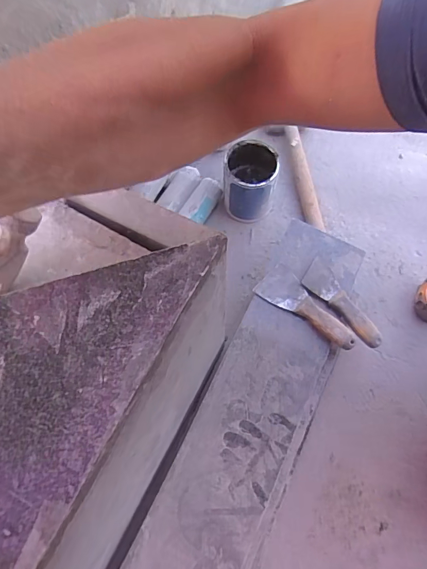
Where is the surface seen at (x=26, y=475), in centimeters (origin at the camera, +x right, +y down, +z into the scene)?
(-11.4, 11.7, 23.3)

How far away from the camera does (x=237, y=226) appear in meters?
0.782

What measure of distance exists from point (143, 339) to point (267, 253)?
21.14 inches

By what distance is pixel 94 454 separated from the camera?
0.236 metres

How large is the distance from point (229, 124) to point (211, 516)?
50.1 cm

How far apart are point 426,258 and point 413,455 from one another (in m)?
0.383

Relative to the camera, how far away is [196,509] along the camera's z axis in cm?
51.3

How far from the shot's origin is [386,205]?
2.594ft

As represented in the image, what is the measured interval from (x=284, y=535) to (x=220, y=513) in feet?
0.447

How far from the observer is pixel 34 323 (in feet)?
0.886

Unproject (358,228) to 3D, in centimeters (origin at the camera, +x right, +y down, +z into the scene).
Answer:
(30.3, -11.6, 78.0)

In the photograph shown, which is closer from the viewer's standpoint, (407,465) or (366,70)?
(366,70)

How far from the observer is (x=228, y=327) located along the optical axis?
0.692 metres

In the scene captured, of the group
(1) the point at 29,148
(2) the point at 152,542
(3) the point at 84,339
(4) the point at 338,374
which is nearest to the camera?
(1) the point at 29,148

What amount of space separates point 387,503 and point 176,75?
2.210ft

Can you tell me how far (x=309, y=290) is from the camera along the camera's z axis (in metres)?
0.630

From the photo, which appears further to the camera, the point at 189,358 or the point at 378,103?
the point at 189,358

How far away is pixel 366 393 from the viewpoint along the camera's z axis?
0.653 meters

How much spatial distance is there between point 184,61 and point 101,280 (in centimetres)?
15.3

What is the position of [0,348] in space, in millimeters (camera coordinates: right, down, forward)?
(-145, 44, 264)

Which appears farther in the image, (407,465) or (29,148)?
(407,465)

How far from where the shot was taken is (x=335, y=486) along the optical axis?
59.8 centimetres

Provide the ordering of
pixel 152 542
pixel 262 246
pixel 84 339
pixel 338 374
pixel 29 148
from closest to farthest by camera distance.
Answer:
pixel 29 148, pixel 84 339, pixel 152 542, pixel 338 374, pixel 262 246
